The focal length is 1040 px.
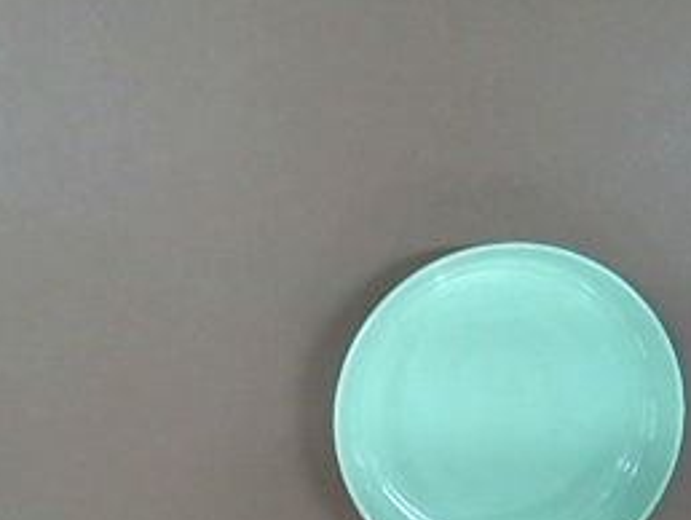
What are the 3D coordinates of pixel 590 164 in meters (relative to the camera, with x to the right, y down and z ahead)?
(0.140, -0.054, 0.609)

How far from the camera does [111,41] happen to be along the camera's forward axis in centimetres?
58.2

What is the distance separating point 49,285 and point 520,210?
274mm

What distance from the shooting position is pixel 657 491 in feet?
1.956

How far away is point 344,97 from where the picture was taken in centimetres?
59.5

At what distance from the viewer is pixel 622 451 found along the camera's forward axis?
61.0cm

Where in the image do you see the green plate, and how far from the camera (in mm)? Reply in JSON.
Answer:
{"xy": [507, 414], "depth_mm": 608}

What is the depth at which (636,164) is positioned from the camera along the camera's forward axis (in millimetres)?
612

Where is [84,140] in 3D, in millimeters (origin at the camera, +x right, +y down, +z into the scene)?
(-147, -67, 583)

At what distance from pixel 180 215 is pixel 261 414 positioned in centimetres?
12.4

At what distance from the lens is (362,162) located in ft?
1.962

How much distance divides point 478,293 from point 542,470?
0.112 metres

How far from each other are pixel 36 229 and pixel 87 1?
130 mm

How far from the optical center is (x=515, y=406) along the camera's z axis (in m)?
0.608

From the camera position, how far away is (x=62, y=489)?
0.593 meters
